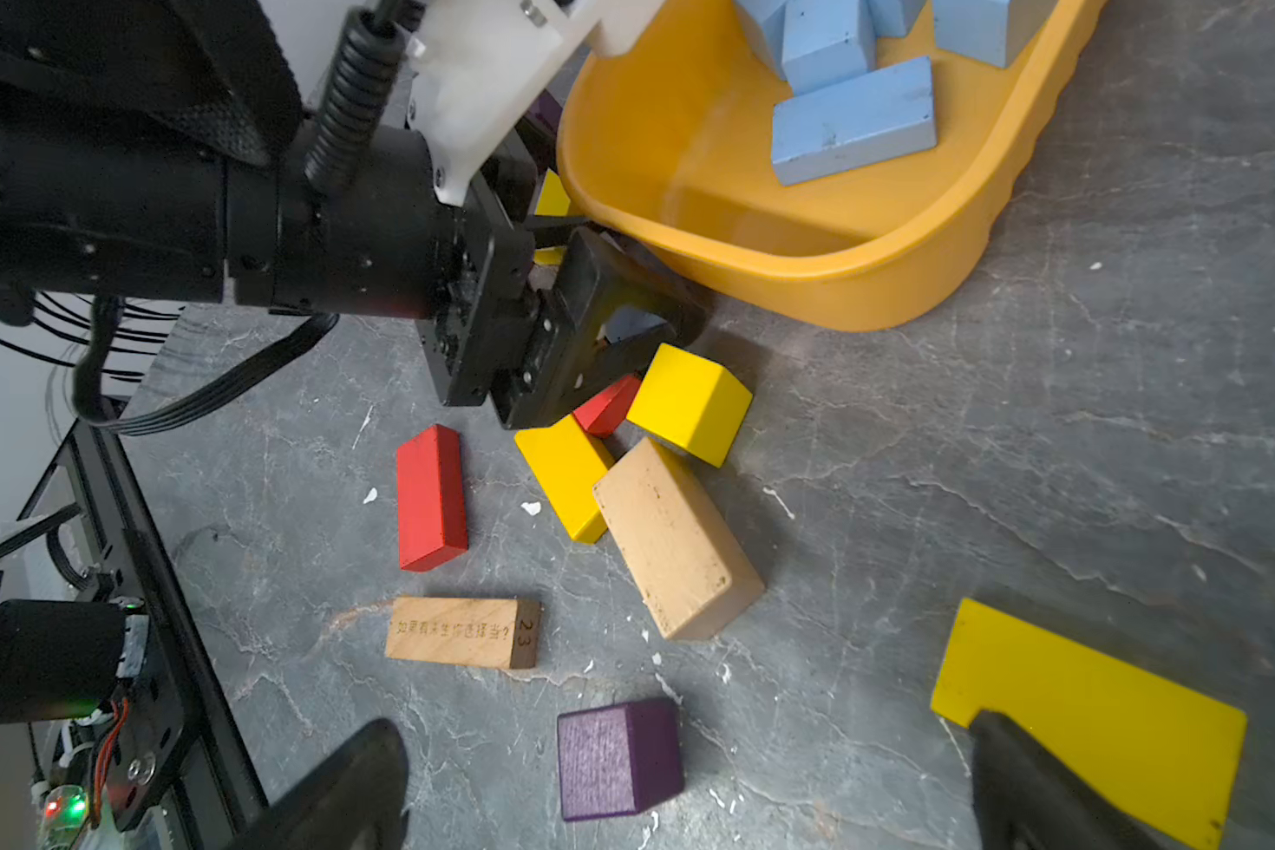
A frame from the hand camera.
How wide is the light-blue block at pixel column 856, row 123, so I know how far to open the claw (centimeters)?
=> 3.2 cm
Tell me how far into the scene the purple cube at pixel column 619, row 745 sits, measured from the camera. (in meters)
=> 0.179 m
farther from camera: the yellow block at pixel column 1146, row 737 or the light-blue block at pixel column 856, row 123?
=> the light-blue block
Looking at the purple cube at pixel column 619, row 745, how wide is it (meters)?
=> 0.039 m
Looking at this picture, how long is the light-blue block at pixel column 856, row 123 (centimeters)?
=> 6.0 cm
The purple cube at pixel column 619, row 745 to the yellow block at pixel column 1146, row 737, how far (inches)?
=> 5.4 in
